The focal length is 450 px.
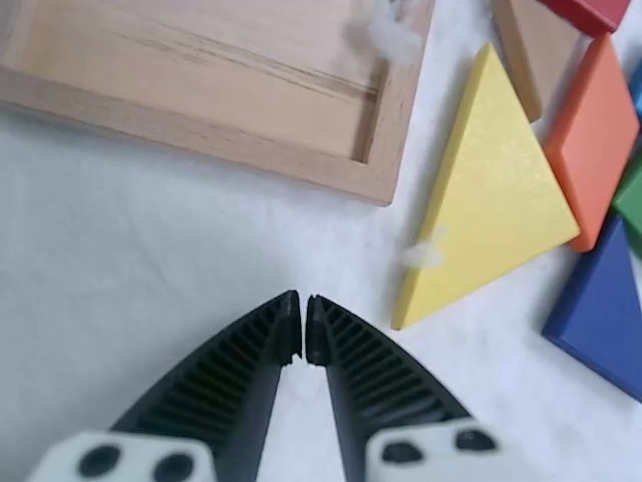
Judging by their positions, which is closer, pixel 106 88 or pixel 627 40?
pixel 106 88

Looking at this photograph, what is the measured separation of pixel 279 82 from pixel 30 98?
0.074 metres

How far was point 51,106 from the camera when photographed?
13.3cm

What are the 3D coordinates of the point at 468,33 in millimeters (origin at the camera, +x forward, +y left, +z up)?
(160, -54, 70)

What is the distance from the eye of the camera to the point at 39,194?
0.134 m

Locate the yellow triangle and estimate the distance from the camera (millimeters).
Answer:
(491, 201), 154 millimeters

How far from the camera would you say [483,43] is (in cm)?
16.0

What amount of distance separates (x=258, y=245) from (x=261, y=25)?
2.78 inches

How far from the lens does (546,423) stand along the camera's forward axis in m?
0.161

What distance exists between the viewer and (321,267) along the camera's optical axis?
0.487 feet

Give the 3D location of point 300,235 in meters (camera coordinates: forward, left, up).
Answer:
(0.148, 0.005, 0.000)

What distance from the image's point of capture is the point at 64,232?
13.5cm

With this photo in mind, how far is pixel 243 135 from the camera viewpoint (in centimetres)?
14.4

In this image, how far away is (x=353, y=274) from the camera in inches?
5.91

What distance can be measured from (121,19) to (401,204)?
0.347 ft

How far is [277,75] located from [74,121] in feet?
0.205

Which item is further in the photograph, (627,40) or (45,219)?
(627,40)
